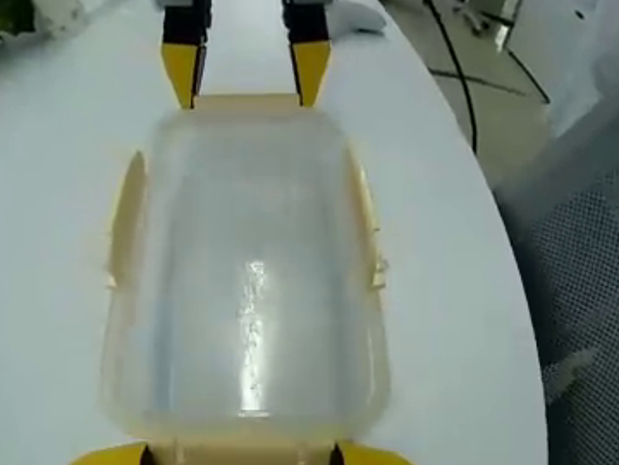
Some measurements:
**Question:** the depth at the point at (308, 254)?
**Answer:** about 20.5 cm

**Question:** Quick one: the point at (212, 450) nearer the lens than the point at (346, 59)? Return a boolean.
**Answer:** true

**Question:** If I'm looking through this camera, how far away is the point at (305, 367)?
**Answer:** about 17.3 cm

